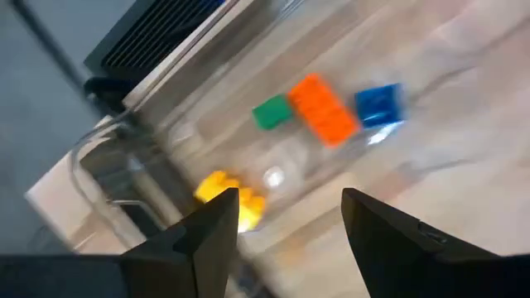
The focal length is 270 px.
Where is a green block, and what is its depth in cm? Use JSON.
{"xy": [273, 112], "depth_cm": 22.9}
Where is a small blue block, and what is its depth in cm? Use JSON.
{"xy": [378, 106], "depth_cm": 22.6}
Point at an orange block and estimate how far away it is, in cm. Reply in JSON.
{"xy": [328, 117], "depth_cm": 23.4}
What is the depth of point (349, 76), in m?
0.249
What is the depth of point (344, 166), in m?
0.267
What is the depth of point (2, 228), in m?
1.450
